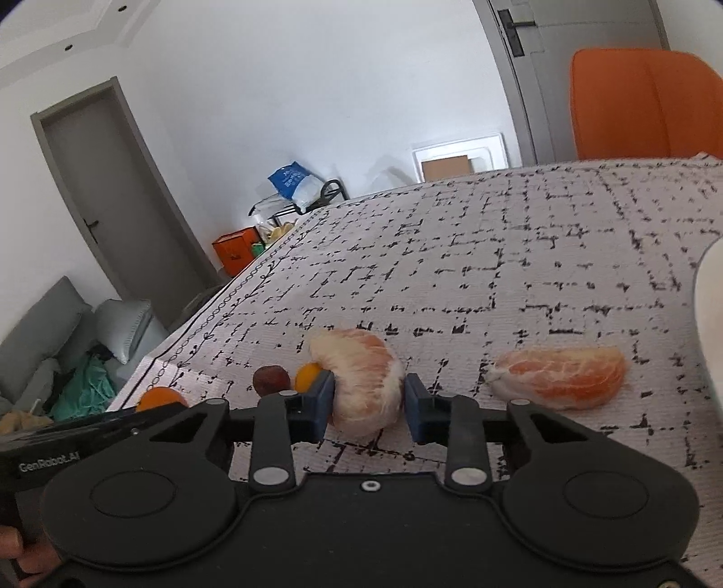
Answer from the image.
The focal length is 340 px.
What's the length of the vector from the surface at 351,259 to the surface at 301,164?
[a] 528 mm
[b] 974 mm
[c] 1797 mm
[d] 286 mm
c

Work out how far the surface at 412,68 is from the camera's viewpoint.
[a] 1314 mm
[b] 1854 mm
a

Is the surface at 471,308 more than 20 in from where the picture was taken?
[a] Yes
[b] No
b

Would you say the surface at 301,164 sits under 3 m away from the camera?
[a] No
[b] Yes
b

